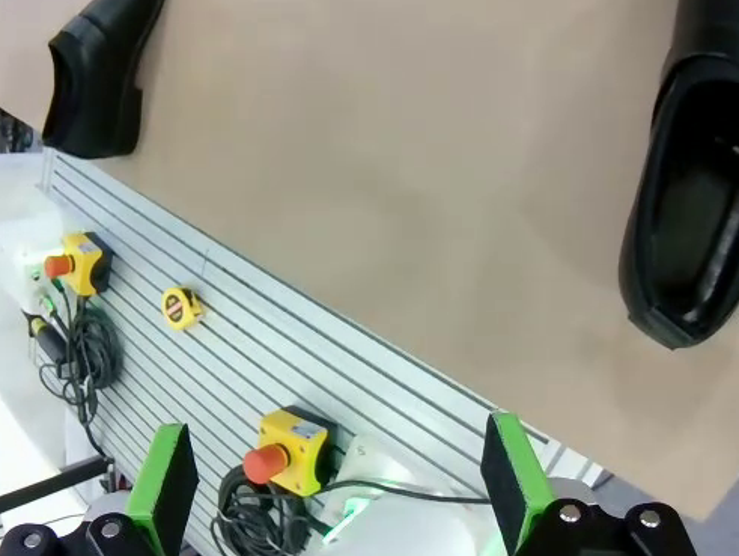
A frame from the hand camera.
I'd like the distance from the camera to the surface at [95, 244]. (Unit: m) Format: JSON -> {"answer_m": 0.820}
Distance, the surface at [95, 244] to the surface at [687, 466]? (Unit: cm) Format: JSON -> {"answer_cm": 85.6}
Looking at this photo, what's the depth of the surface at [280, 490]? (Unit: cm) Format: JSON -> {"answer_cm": 65.8}
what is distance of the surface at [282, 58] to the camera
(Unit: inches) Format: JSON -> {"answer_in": 16.3}
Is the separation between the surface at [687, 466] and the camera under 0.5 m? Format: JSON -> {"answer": true}
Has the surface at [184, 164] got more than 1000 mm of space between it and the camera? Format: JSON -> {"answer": false}
